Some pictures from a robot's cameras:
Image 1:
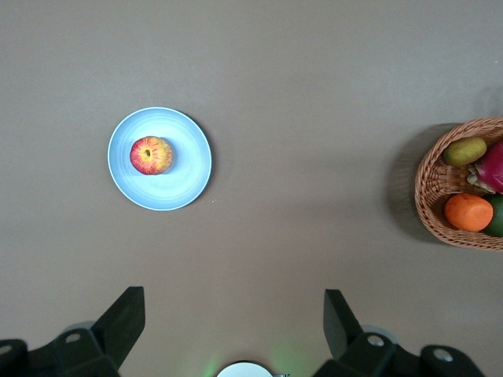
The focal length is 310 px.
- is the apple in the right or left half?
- Left.
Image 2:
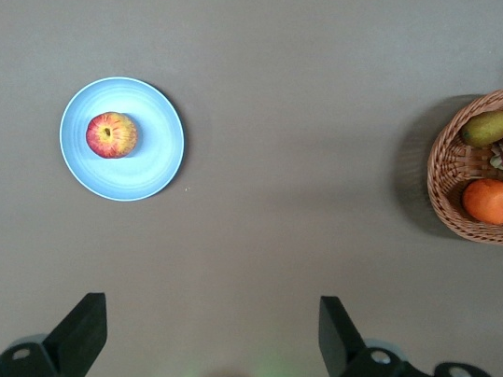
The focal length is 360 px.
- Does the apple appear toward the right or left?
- Left.
